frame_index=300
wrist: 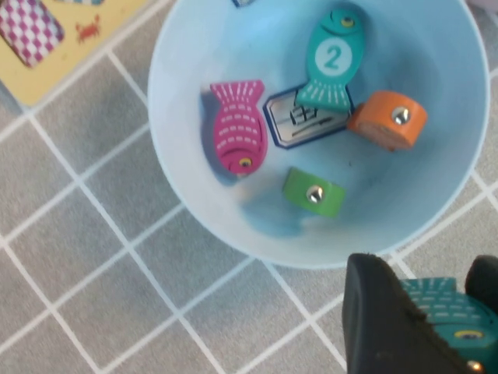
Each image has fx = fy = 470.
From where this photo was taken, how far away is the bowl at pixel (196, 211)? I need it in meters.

0.171 meters

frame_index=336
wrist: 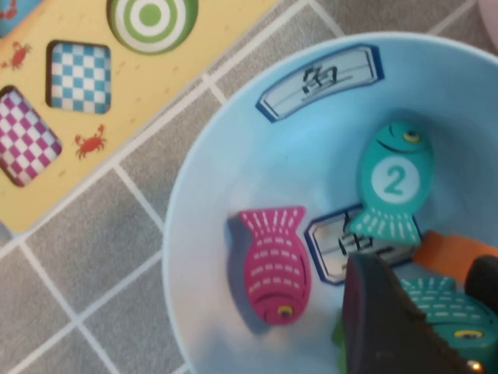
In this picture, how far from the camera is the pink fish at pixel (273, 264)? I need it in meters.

0.161 meters

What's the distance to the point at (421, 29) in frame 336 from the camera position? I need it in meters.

0.176 meters

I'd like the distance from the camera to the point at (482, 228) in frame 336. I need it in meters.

0.161 meters

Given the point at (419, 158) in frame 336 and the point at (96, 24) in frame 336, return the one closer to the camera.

The point at (419, 158) in frame 336

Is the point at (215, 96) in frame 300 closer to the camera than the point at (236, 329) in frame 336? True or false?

False

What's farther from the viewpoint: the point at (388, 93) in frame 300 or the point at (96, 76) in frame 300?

The point at (96, 76) in frame 300

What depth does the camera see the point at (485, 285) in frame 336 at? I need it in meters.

0.109 meters

